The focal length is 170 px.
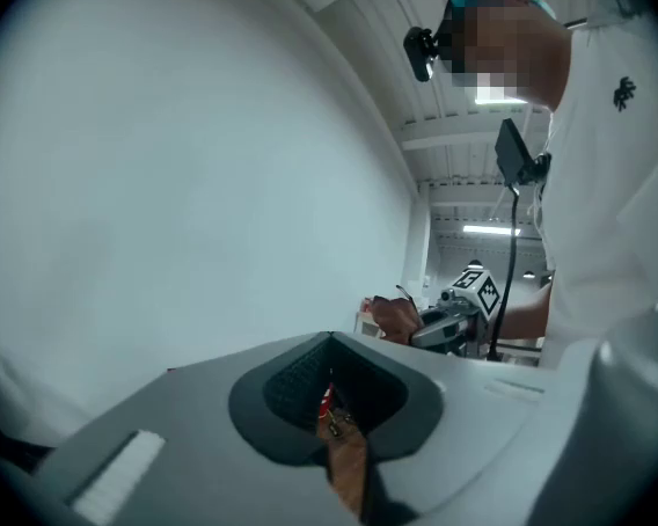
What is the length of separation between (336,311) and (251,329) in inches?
22.84

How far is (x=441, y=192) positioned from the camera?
7.465ft

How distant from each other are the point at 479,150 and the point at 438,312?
2.46m

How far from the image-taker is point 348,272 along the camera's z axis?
3.995ft

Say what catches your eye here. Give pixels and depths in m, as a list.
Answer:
- cloth (390,318): 0.270 m

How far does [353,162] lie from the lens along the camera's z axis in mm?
1169

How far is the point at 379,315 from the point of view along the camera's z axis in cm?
28.0

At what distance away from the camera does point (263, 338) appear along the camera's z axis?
76.7 cm

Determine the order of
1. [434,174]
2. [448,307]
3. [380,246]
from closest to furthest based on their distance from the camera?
[448,307], [380,246], [434,174]

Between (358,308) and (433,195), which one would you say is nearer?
(358,308)

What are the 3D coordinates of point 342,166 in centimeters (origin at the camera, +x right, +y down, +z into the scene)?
(8.5, -65.4, 107.6)

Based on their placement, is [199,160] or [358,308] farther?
[358,308]

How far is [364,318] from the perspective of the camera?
4.195 ft

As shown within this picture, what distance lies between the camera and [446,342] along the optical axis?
26.0 centimetres

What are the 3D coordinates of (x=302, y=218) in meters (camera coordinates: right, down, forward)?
(-0.136, -0.231, 0.883)

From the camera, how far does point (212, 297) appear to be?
609mm

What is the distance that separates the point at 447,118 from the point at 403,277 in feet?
6.25

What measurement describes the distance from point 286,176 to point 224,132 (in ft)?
1.13
